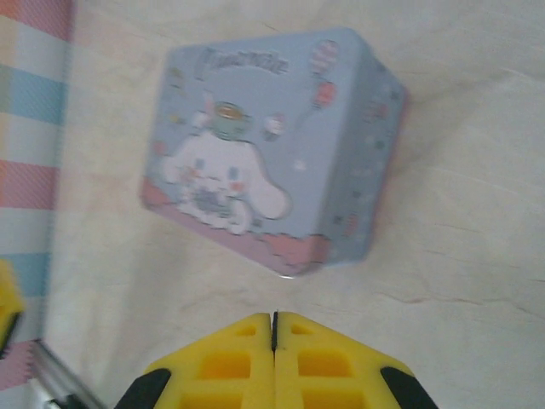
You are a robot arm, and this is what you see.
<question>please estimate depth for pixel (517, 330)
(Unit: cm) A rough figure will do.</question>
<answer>approx. 17 cm</answer>
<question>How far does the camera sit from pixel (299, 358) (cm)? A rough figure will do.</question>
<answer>approx. 7 cm</answer>
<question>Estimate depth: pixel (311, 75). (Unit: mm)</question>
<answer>approx. 171 mm</answer>
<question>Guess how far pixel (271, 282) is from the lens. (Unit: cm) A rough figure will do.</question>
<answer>approx. 28 cm</answer>
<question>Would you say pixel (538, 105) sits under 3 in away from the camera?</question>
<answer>no</answer>
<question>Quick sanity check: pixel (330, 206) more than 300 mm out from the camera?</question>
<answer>no</answer>
